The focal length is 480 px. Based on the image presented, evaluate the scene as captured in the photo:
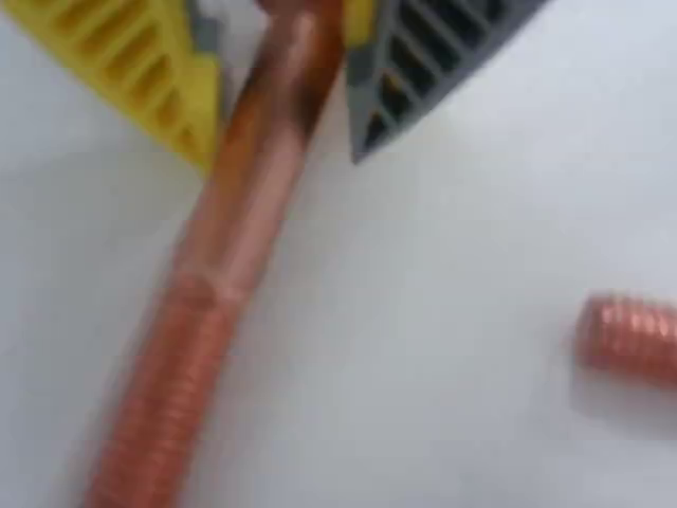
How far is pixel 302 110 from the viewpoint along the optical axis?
106 mm

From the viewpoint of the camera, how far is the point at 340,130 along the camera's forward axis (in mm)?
121

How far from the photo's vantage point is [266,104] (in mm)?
105

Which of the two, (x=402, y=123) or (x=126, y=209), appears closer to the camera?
(x=402, y=123)

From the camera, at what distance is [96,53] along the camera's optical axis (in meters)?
0.077

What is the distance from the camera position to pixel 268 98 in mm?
105

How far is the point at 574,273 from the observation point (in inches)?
4.97

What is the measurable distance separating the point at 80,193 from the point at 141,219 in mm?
17

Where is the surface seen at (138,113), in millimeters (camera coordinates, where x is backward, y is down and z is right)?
(-87, -24, -34)

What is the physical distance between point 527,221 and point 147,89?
9.4cm

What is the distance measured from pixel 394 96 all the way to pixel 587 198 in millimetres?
61

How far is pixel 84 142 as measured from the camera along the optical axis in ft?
0.412

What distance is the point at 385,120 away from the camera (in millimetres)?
95

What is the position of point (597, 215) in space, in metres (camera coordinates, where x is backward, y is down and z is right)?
(-0.122, -0.008, 0.068)

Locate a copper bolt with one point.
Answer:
[223, 287]
